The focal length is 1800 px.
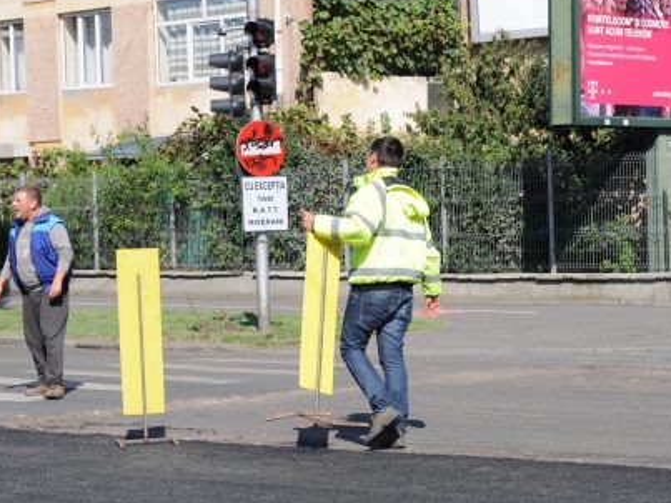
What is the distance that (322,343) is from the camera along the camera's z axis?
12.7 meters

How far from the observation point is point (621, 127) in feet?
83.6

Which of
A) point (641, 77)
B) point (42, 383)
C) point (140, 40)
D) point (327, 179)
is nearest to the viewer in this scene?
point (42, 383)

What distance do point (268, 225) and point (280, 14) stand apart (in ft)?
46.0

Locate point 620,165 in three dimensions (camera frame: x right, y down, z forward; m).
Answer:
(4.23, -1.28, 26.61)

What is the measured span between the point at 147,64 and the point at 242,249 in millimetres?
7405

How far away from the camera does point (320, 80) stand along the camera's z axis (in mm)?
35312

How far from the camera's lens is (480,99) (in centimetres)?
3171

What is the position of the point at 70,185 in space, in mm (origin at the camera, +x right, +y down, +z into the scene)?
(-5090, -1264, 34865)

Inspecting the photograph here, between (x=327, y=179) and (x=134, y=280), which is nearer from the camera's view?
(x=134, y=280)

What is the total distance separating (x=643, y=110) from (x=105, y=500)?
1735 centimetres

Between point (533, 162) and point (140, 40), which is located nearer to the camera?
point (533, 162)

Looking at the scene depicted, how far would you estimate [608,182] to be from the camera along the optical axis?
26.7m

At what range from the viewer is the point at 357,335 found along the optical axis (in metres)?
11.5

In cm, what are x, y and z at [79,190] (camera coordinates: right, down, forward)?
(-492, -117, 3476)

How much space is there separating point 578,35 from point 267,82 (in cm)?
555

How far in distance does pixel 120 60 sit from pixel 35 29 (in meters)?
3.01

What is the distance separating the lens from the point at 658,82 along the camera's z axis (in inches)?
1019

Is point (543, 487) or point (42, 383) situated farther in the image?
point (42, 383)

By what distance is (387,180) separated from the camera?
11464mm

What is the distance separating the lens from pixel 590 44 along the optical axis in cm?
2504

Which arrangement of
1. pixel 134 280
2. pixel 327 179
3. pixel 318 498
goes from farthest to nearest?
pixel 327 179 > pixel 134 280 > pixel 318 498

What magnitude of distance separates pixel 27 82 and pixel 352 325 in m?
30.7
